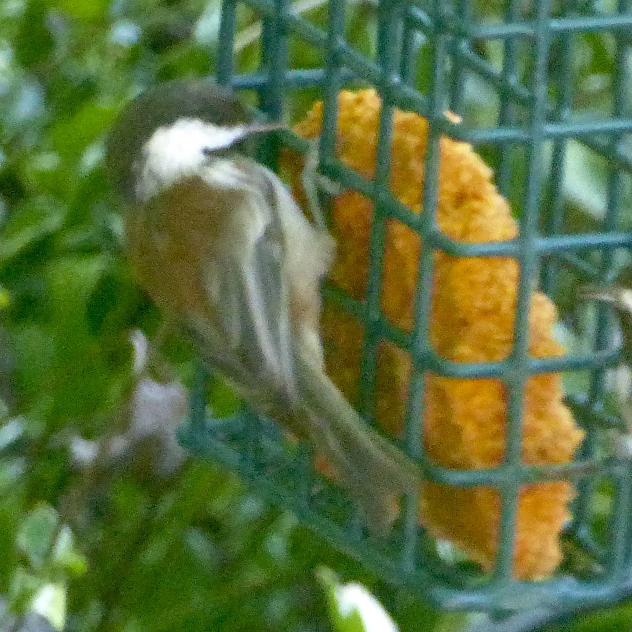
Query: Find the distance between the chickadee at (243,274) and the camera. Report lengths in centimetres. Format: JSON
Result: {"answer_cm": 45.1}
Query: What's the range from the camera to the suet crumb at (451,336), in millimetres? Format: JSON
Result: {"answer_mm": 428}
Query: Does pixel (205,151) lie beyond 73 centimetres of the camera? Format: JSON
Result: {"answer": false}
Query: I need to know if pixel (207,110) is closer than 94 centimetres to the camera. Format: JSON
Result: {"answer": true}
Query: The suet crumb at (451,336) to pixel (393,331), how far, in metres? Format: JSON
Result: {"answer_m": 0.013}
